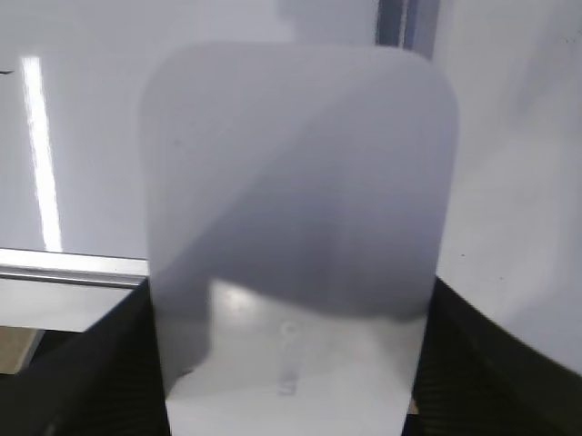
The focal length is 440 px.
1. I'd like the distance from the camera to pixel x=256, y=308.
Approx. 10 centimeters
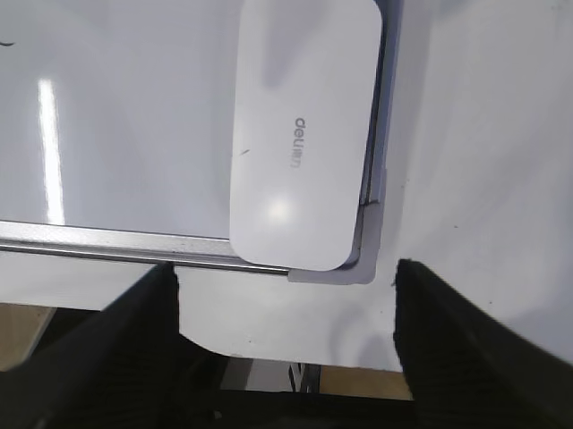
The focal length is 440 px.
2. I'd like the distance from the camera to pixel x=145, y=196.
Approx. 26 centimeters
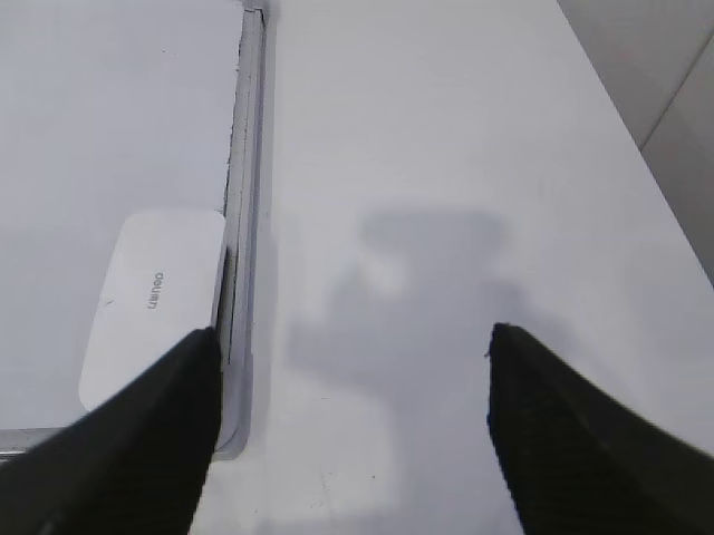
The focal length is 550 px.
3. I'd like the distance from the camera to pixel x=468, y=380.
Approx. 32 centimeters
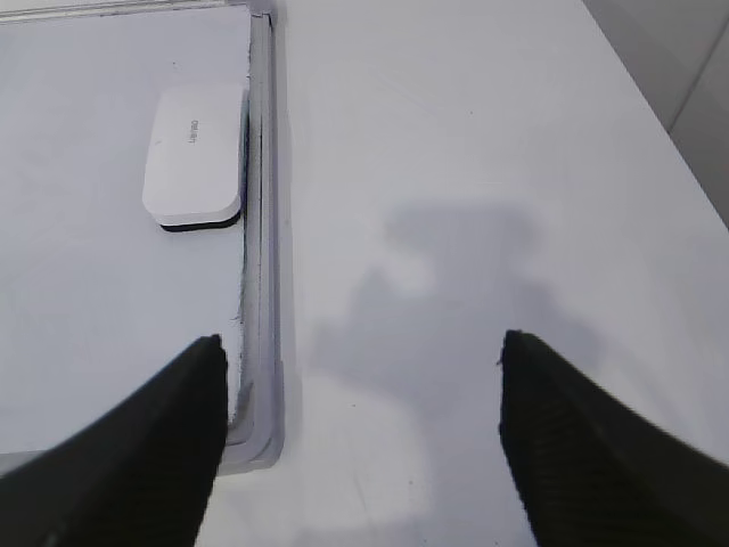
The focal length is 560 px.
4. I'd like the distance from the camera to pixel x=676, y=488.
Approx. 7 centimeters
